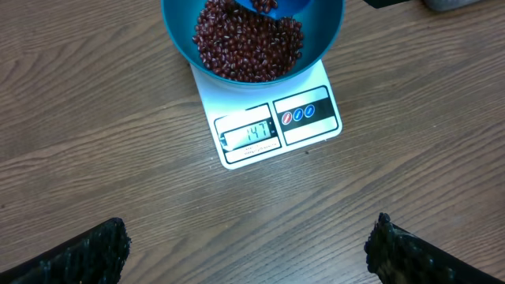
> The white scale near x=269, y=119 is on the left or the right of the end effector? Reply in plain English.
The answer is right.
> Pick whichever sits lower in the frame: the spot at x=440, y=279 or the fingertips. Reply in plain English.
The spot at x=440, y=279 is lower in the frame.
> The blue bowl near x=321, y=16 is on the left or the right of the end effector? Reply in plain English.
The answer is right.
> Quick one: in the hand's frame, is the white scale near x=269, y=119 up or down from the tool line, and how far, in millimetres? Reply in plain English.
Shift 36 millimeters down.
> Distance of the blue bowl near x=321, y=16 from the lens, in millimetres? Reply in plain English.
269 millimeters or so.
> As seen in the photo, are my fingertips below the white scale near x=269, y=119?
Yes.
